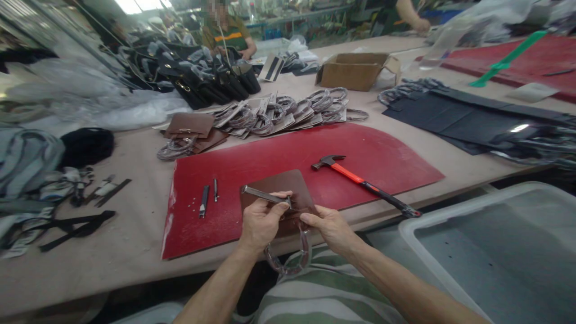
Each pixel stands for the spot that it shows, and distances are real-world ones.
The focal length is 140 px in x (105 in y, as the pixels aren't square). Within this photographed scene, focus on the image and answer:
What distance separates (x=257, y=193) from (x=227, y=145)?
397 mm

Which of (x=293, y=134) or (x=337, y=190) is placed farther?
(x=293, y=134)

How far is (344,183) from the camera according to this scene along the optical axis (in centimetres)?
38.9

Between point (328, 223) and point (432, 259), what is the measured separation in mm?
296

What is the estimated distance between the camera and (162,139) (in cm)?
62.0

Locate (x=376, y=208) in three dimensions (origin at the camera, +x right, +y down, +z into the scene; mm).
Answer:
(237, 153, 358)

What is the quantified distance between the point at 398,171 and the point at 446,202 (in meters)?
0.240

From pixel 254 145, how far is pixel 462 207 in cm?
65.5

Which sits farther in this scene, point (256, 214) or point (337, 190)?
point (337, 190)

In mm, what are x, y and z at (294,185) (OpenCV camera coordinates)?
(31, 74, 345)

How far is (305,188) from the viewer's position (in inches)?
13.13

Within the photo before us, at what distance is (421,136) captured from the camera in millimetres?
481

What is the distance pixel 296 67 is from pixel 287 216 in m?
1.282

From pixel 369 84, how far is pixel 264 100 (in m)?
0.527

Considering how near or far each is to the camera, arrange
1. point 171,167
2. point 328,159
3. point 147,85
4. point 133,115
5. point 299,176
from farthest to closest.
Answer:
point 147,85
point 133,115
point 171,167
point 328,159
point 299,176

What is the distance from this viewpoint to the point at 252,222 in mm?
248

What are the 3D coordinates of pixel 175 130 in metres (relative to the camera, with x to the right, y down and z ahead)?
(-0.436, -0.176, 0.590)

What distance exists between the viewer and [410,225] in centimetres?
36.1

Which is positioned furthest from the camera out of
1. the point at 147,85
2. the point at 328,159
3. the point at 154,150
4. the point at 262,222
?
the point at 147,85

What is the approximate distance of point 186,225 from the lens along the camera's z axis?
359 millimetres

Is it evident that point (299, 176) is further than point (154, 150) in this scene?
No

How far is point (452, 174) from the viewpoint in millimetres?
385

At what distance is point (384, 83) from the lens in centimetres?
77.5
